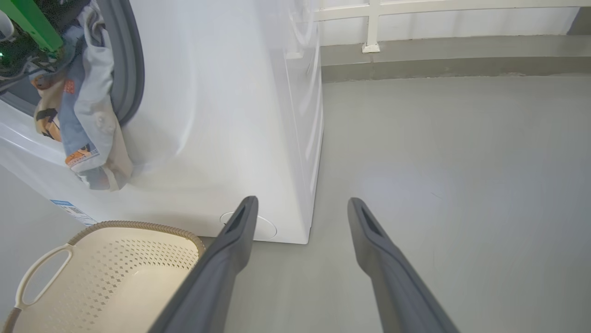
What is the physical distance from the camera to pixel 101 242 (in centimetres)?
41.2

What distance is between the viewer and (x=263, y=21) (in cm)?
17.4

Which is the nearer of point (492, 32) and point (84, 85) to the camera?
point (84, 85)

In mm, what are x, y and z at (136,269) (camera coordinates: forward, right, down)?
(474, -345, 226)

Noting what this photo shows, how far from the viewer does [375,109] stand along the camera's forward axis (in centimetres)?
74.9

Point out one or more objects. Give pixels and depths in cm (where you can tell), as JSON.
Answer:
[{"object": "grey gasket", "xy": [132, 69], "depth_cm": 23.6}, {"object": "clothes", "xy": [88, 106], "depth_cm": 26.6}, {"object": "washing machine", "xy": [221, 120], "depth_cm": 24.6}, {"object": "white railing", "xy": [373, 25], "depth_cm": 82.5}, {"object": "round white cap", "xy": [261, 229]}]

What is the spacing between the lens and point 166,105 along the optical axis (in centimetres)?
26.6

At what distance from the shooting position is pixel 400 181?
1.758 feet

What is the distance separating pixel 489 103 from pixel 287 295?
80.8 cm

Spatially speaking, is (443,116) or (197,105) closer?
(197,105)

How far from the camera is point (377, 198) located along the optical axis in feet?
1.688

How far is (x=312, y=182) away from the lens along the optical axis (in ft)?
1.546

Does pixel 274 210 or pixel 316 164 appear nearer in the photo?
pixel 274 210

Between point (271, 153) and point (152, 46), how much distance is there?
164 mm

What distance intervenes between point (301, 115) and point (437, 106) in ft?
2.019

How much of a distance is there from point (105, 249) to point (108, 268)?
44 mm

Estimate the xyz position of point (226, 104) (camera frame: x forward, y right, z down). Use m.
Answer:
(0.231, -0.072, -0.062)

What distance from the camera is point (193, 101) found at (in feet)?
0.774
